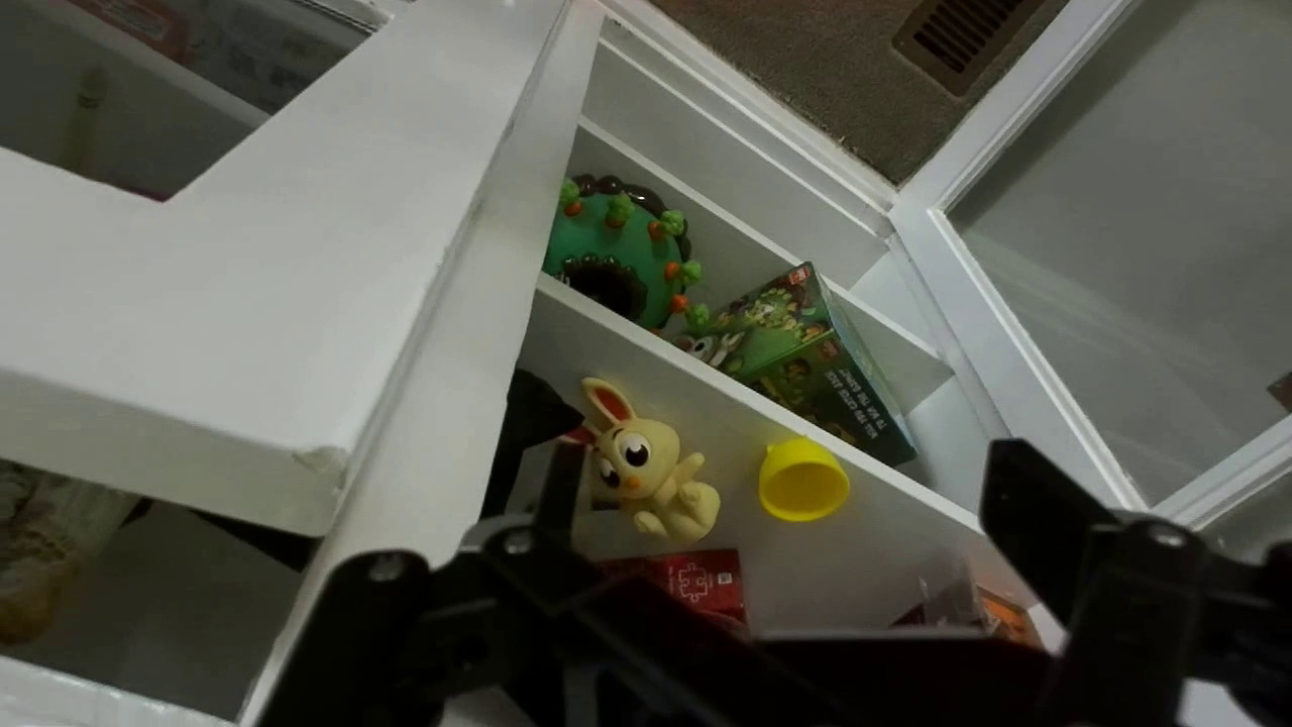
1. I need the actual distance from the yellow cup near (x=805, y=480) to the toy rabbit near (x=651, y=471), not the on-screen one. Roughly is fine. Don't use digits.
four inches
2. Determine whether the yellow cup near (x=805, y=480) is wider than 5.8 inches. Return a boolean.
false
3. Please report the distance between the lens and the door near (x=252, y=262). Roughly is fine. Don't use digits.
seven inches
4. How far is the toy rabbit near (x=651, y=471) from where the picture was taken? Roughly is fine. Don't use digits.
nineteen inches
